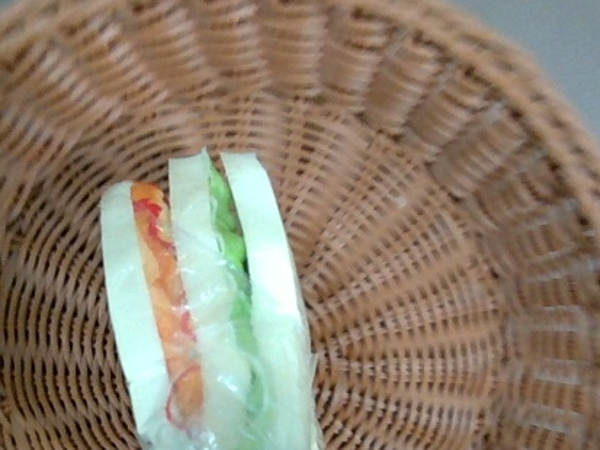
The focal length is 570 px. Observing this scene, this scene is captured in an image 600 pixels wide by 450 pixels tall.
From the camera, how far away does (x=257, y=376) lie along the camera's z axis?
0.13 m

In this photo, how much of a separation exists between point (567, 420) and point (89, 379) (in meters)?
0.19

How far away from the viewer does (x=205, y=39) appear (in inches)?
7.99

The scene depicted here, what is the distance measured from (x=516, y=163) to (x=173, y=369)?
0.14 m

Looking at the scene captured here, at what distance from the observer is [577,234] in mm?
195

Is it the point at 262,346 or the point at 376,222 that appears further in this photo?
the point at 376,222

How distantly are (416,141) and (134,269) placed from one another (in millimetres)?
128

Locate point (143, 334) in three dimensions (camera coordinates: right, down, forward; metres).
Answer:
(-0.039, 0.027, 0.135)

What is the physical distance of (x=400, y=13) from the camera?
18.4cm

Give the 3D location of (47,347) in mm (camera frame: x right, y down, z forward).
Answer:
(-106, 51, 228)

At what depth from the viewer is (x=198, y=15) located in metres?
0.19

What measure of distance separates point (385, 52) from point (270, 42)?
1.59 inches

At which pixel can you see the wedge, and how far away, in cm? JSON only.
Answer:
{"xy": [202, 360], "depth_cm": 13.2}

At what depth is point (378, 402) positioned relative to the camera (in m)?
0.23

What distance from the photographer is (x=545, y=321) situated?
217mm

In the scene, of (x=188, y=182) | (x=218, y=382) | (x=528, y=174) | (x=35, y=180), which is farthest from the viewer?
(x=35, y=180)

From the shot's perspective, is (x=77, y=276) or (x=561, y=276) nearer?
(x=561, y=276)

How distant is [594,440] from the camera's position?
198mm
